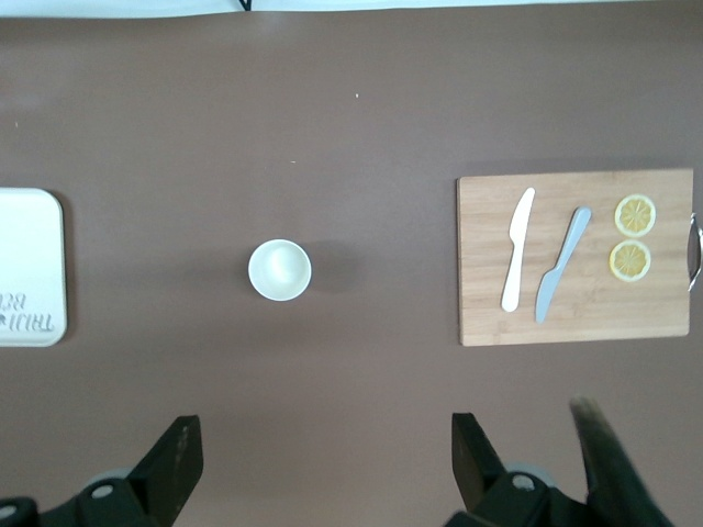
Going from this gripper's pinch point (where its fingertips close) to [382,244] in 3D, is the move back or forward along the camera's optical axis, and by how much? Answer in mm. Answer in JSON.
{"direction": "forward", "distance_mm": 441}

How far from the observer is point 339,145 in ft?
1.943

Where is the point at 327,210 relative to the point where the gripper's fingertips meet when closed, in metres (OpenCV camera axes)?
(-0.026, -0.137, 0.436)

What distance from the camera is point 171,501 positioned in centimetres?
12.5

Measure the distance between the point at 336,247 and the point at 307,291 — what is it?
2.98 inches

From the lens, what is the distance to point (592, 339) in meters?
0.610

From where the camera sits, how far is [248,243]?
0.601m

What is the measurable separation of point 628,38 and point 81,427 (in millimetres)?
957

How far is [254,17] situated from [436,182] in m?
0.337

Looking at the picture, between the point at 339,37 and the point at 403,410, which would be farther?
the point at 403,410

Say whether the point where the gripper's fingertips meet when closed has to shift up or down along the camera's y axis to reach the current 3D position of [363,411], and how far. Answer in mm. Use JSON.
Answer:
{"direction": "down", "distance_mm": 155}

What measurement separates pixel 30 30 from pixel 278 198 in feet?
1.309

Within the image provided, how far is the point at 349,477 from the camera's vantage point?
0.631 metres

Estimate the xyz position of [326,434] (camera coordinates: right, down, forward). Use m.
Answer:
(-0.040, 0.249, 0.625)

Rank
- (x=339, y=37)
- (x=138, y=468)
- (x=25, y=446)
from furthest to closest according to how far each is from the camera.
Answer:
(x=25, y=446)
(x=339, y=37)
(x=138, y=468)

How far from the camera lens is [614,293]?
602mm

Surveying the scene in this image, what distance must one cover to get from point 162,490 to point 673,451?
77.6 cm

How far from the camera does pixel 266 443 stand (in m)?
0.625

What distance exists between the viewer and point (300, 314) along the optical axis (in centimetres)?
61.1

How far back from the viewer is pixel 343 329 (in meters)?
0.613

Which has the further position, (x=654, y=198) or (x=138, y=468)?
(x=654, y=198)

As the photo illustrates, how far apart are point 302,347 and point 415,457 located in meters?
0.236

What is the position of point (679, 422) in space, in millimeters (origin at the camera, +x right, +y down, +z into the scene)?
(488, 235, 631)

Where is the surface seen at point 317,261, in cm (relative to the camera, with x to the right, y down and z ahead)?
(-5.1, -0.5, 60.5)

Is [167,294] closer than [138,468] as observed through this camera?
No

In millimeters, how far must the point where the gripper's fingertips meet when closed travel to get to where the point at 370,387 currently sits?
473

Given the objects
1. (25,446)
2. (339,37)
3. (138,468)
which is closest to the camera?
(138,468)
